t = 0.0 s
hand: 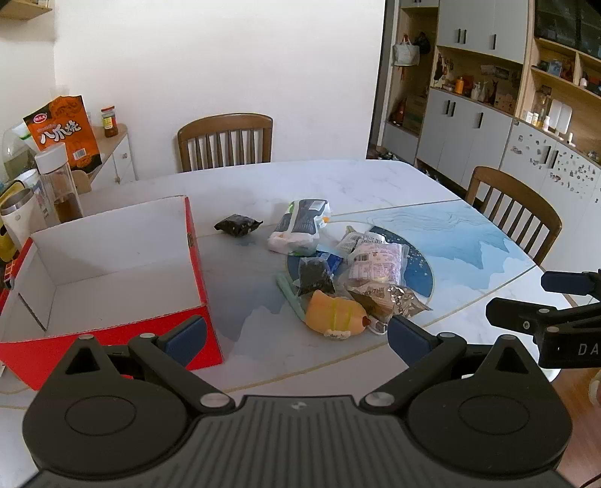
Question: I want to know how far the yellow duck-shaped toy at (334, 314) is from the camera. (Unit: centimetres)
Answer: 31.3 cm.

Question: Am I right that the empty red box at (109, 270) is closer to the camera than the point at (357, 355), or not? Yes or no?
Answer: No.

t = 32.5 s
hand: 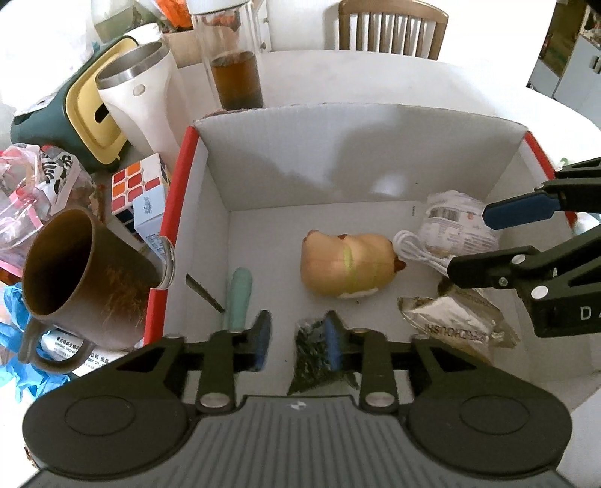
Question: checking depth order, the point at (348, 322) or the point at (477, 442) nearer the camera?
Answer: The point at (477, 442).

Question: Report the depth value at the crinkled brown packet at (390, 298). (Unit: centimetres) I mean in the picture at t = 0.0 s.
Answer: 32.3 cm.

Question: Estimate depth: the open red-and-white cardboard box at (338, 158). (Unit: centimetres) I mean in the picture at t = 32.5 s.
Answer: 21.2 cm.

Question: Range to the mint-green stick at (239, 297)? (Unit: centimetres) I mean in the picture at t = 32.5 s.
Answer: 22.1 cm.

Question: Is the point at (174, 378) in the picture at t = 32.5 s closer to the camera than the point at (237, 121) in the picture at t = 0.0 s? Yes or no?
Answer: Yes.

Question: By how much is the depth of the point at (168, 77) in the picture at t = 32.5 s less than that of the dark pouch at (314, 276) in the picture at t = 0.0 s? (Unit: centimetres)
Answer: 14.8 cm.

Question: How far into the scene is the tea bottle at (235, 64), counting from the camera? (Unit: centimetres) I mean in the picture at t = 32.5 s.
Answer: 24.6 cm.

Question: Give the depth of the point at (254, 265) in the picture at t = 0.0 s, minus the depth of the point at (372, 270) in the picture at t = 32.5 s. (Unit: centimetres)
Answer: 24.3 cm.

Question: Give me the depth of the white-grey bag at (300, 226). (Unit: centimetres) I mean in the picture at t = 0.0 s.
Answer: 43.3 cm.

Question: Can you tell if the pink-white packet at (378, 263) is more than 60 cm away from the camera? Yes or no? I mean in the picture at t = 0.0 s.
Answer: No.

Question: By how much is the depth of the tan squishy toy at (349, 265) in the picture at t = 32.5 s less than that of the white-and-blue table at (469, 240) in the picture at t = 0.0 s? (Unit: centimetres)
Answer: 34.3 cm.

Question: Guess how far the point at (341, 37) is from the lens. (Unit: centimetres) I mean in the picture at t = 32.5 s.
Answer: 76.8 cm.

